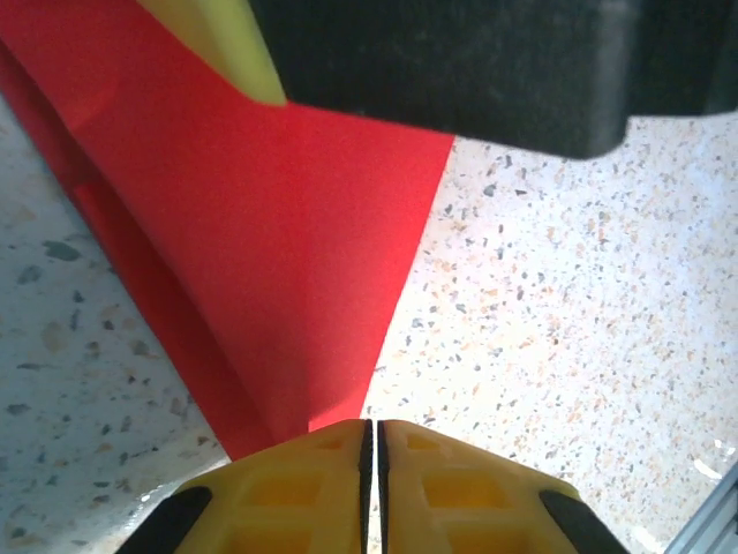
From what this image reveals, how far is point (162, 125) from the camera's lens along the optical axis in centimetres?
7.2

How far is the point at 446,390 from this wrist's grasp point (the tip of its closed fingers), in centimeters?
4.0

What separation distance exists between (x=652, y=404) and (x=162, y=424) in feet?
0.653

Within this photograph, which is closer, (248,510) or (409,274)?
(248,510)

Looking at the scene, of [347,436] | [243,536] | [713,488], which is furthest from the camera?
[713,488]

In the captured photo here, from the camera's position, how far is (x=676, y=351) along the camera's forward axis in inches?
7.76

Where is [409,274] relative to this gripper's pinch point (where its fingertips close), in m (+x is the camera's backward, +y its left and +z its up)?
(-0.019, -0.009, 0.035)

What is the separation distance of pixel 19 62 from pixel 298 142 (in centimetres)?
4.3

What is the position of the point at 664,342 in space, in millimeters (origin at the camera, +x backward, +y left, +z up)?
(-190, -126, -28)

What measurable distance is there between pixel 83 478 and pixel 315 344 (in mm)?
50

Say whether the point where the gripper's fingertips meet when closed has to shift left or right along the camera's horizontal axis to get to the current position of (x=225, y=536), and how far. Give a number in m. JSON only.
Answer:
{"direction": "left", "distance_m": 0.019}

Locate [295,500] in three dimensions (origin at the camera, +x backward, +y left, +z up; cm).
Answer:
(-6.9, 1.1, -3.5)

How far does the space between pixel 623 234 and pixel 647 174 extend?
2.3 cm

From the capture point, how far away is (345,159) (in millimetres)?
93

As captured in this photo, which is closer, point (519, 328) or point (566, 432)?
point (519, 328)

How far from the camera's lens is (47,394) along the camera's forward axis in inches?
3.04

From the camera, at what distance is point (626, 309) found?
16.9cm

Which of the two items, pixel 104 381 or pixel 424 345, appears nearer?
pixel 104 381

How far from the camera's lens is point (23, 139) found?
69 mm

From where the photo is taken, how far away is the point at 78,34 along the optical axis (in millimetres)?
64

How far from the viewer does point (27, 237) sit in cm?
7.1

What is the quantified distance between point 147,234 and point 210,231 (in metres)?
0.011

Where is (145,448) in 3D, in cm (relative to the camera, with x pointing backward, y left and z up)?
(-8.8, 4.4, -3.4)

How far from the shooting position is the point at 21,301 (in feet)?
0.238

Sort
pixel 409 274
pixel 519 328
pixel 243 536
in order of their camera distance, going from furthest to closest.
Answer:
pixel 519 328 > pixel 409 274 > pixel 243 536

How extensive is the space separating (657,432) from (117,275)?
0.229 m

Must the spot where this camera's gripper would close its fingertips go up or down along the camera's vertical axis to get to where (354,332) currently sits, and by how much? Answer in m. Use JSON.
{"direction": "up", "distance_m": 0.021}
